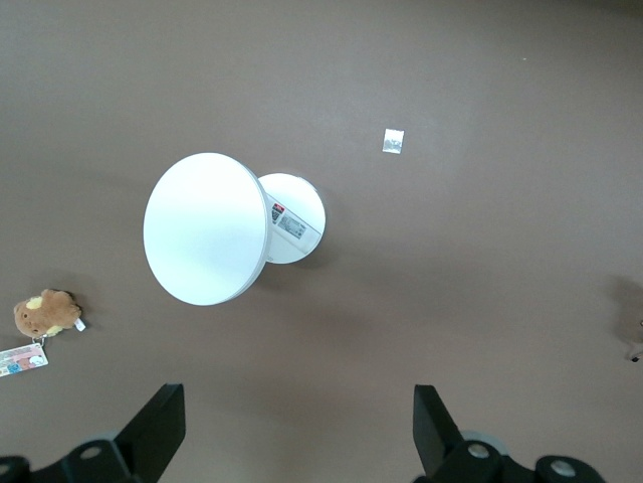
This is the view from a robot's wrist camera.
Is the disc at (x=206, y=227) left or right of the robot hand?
left

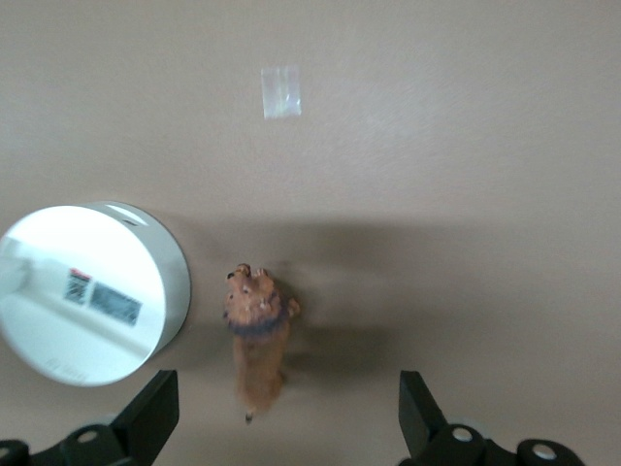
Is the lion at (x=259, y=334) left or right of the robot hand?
left

